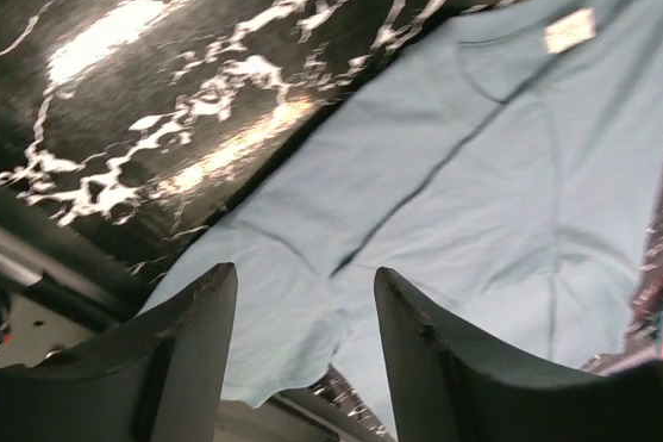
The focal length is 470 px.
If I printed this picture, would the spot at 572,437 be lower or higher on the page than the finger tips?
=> Lower.
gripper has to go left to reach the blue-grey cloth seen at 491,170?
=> No.
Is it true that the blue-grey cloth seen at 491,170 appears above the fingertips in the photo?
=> Yes.
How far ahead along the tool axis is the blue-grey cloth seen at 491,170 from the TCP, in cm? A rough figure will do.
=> 17
